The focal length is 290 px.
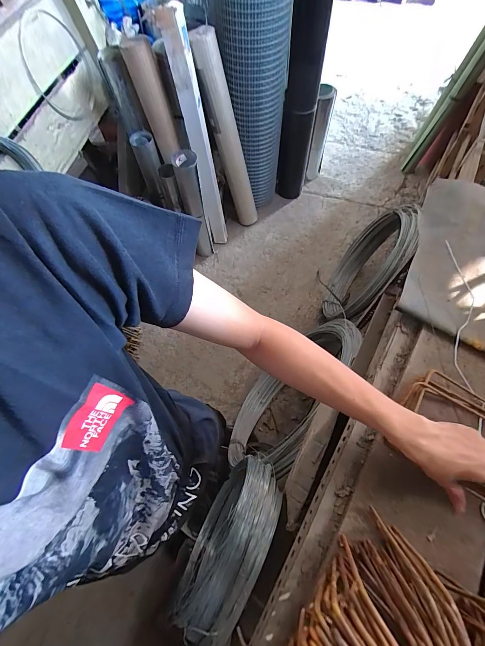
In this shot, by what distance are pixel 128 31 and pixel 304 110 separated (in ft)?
3.206

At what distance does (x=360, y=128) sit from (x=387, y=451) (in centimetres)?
272.6

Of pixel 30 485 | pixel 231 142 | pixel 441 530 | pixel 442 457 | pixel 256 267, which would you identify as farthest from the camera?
pixel 256 267

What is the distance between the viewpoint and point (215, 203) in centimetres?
167.7

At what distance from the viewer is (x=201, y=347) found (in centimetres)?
156.5

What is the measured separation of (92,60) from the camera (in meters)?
1.407

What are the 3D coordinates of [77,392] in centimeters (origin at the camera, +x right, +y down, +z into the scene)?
(-11.9, 5.0, 21.2)

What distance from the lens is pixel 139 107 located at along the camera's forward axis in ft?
4.432

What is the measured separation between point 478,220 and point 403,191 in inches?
70.55

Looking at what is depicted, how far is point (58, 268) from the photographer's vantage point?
0.188 meters

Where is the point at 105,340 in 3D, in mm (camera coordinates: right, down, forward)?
(-103, 13, 221)

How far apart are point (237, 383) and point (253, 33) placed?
4.958 feet

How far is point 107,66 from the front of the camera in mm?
1287

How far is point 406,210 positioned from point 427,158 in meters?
0.982

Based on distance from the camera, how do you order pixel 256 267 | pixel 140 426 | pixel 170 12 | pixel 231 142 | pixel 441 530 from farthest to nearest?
pixel 256 267, pixel 231 142, pixel 170 12, pixel 441 530, pixel 140 426

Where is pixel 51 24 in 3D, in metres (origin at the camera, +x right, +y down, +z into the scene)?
(-0.797, -1.248, 1.229)

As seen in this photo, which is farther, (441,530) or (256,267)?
(256,267)

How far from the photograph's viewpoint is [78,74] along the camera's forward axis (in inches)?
54.34

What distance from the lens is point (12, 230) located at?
17.3 centimetres

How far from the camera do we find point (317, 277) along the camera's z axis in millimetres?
1690

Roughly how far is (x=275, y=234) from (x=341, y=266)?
0.460m

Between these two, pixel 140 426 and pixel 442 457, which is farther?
pixel 442 457

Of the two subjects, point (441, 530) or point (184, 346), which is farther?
point (184, 346)
